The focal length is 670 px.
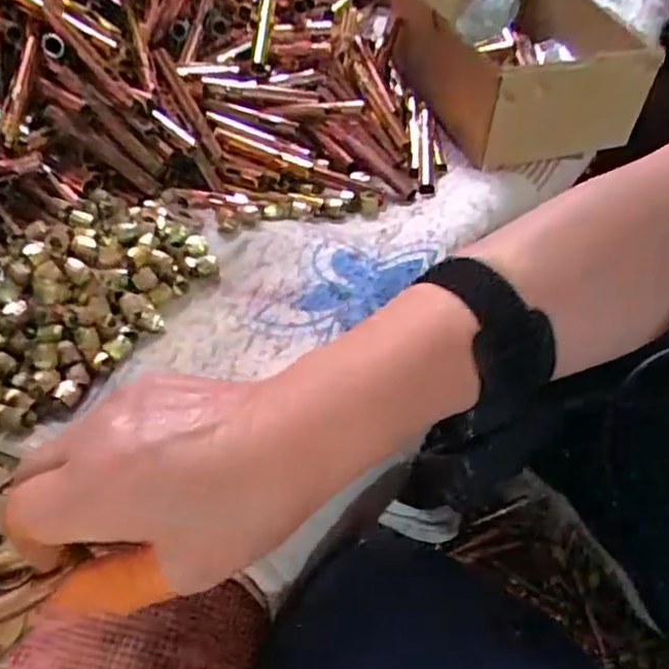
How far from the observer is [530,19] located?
0.600 meters

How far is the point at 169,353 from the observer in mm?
366

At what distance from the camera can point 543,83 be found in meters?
0.465

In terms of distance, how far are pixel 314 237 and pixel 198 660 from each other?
259mm

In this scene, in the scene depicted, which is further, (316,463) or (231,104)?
(231,104)

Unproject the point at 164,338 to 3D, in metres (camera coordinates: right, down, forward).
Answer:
(-0.095, 0.003, 0.379)

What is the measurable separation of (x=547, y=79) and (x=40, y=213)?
1.109ft

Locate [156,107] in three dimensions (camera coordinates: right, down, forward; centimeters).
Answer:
(-11.8, -14.9, 46.9)

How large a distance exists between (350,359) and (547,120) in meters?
0.315

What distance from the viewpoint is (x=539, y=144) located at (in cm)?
50.3

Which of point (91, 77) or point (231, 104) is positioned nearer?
point (91, 77)

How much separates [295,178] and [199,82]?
0.101m

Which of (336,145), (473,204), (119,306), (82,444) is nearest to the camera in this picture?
(82,444)

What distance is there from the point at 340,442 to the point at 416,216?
0.235 m

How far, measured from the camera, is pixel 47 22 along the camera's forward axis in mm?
464

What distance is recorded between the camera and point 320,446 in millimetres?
245

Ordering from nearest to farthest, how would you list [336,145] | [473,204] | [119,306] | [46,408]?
1. [46,408]
2. [119,306]
3. [473,204]
4. [336,145]

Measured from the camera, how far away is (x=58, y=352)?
0.353m

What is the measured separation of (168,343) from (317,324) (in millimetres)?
83

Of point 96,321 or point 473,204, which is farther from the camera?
point 473,204

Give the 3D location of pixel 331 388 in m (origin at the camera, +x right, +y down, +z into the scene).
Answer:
(-0.001, 0.020, 0.248)

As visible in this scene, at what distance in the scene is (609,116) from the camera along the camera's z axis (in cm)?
50.3

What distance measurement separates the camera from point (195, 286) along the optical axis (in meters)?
0.411
